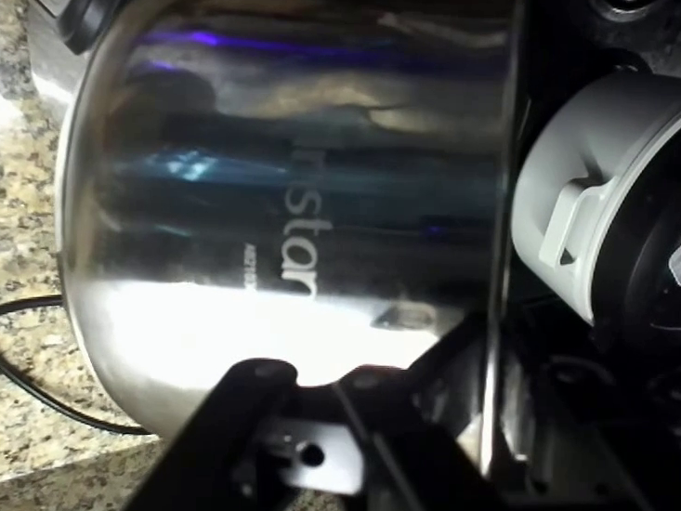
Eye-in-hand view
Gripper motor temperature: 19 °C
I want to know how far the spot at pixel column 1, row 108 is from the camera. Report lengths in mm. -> about 441 millimetres
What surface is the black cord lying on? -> The black cord is lying on a speckled, granite-like countertop.
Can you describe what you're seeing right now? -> I see a large shiny metal container with printed lettering, a white pot-like object with a side handle, and a thin black cord on a speckled counter, with my dark gripper at the bottom of the view.
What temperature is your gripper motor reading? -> 19 °C
